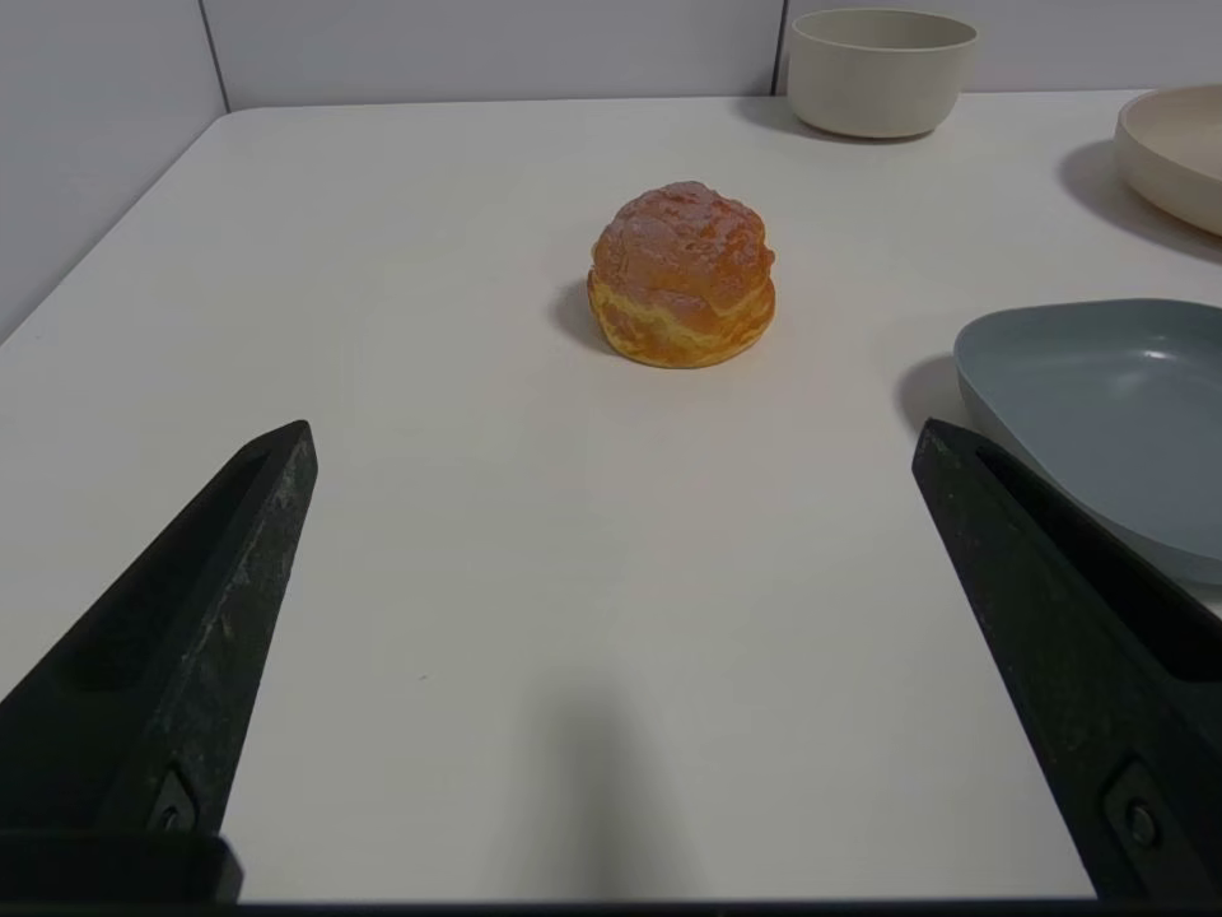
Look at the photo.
For a two-finger grasp, how wide is the orange-brown bun at 680,284? Roughly is fine.
I'd put it at 70 millimetres.
How far off is the orange-brown bun at 680,284 from whoever took this picture? Roughly is fine.
It's 306 millimetres away.
Depth of the plate at 1172,405 from the viewer? Roughly is fine.
I'd say 294 millimetres.
